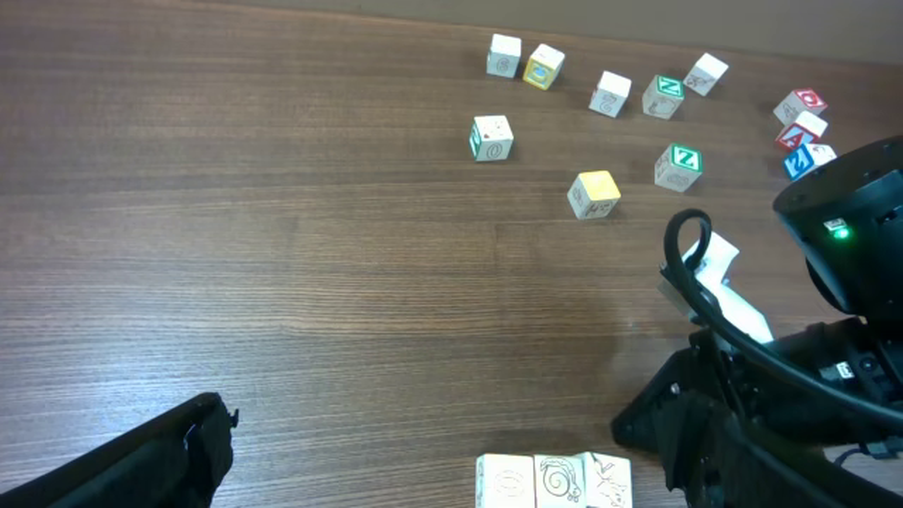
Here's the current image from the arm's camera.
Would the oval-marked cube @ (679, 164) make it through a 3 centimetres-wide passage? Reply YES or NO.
NO.

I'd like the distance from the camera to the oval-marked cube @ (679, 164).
The depth is 42.4 centimetres.

